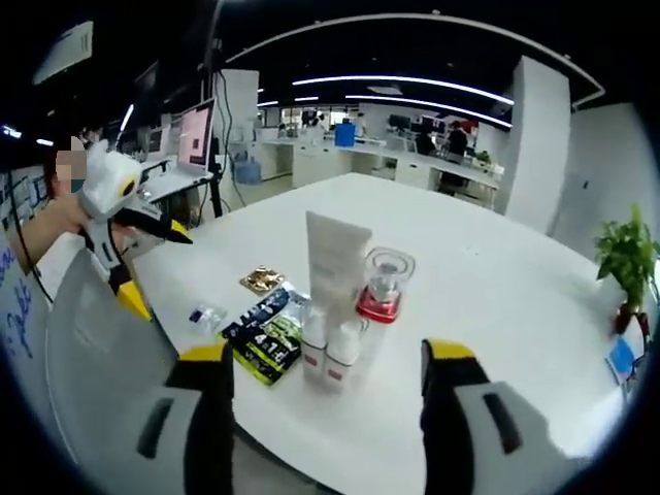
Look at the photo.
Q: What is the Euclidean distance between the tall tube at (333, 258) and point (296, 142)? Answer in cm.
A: I'd say 309.3 centimetres.
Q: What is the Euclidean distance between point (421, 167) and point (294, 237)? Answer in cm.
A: I'd say 206.3 centimetres.
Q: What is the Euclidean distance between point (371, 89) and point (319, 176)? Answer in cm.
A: I'd say 342.1 centimetres.
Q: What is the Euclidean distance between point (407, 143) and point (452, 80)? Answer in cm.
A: I'd say 194.7 centimetres.
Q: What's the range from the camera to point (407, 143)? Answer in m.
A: Maybe 3.060 metres.
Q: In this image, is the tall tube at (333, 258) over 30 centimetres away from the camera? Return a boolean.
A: False
